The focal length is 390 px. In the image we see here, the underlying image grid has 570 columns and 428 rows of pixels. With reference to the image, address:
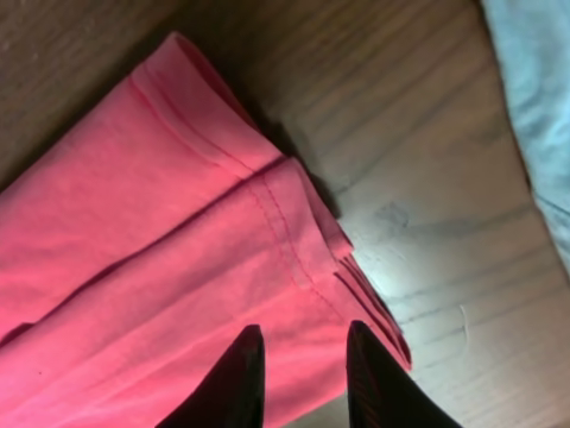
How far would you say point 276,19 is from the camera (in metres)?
0.133

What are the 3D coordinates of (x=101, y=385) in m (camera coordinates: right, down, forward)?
(-0.086, 0.080, 0.184)

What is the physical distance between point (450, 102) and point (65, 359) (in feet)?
0.644

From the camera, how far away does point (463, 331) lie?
190mm

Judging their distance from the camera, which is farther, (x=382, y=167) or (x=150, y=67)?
(x=382, y=167)

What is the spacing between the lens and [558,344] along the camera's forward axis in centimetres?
19.4

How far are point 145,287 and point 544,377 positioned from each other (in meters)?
0.213

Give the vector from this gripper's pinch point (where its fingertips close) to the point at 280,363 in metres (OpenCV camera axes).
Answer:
(-0.006, 0.036, 0.088)

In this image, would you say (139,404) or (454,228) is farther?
(139,404)

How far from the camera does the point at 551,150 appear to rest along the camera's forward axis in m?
0.139

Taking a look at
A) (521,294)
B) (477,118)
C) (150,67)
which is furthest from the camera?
(521,294)

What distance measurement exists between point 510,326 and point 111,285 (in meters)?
0.189

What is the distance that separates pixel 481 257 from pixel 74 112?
180 mm

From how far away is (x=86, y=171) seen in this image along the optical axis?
0.138 metres

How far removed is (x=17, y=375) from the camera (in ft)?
0.583

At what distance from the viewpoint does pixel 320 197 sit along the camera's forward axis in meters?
0.159

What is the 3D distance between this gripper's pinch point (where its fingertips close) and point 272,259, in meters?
0.067

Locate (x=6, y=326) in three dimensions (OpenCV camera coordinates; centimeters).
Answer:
(-11.8, 4.8, 16.8)

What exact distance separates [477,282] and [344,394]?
91mm

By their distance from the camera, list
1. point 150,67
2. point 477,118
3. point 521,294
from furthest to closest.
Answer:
point 521,294 > point 477,118 > point 150,67

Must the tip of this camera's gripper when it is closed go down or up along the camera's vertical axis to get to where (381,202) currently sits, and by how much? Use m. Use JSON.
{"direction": "up", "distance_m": 0.039}

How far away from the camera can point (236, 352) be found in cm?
7.7

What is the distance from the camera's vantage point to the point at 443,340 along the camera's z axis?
19.2 centimetres

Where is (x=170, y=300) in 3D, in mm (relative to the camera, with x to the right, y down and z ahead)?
(-49, 37, 168)

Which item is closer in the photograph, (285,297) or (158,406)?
(285,297)

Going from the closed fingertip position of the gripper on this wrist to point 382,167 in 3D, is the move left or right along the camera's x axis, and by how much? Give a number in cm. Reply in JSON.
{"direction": "right", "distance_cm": 3.6}

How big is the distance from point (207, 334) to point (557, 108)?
166 mm
